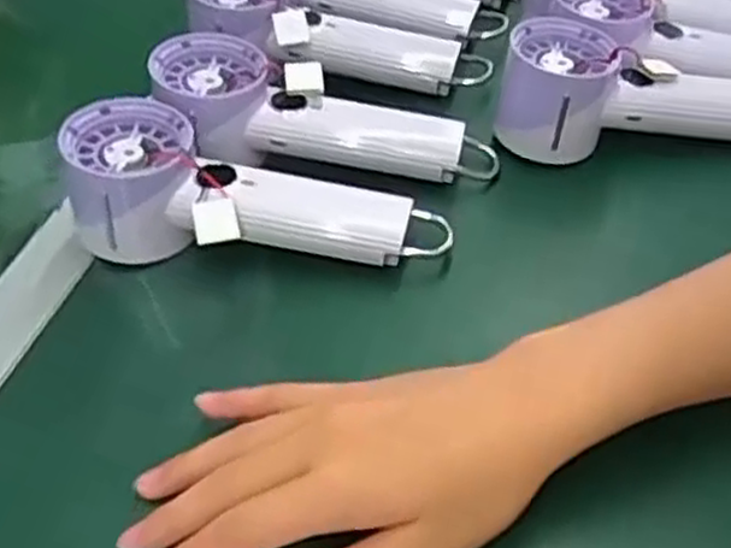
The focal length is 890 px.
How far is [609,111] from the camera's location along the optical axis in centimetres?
48.4

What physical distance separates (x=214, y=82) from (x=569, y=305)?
23.7 cm

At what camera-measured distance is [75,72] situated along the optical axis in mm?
1230

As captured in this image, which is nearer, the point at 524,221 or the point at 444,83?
the point at 524,221

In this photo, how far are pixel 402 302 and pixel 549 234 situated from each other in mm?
93

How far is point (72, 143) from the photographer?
17.77 inches

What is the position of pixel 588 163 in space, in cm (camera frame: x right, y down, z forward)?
(12.9, -6.3, 50.4)

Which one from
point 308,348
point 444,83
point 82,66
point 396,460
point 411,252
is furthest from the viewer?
point 82,66

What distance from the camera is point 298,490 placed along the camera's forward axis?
0.326m

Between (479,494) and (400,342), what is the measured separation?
0.197 metres

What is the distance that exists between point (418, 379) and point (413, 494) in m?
0.051

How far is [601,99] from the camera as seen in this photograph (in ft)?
1.558

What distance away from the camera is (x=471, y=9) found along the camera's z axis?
59.7 centimetres

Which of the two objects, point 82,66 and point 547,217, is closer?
point 547,217

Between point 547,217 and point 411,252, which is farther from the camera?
point 547,217

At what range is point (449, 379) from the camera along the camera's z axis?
0.348 meters

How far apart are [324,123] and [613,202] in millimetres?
171

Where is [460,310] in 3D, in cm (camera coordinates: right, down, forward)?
(5.6, 2.1, 51.3)

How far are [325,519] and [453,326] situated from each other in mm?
212

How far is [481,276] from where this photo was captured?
508 mm

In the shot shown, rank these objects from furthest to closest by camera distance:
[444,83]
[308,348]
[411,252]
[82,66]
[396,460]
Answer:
[82,66] > [444,83] > [308,348] > [411,252] > [396,460]

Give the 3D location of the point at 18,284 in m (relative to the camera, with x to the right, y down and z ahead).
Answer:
(-0.179, 0.006, 0.486)

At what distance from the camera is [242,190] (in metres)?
0.454
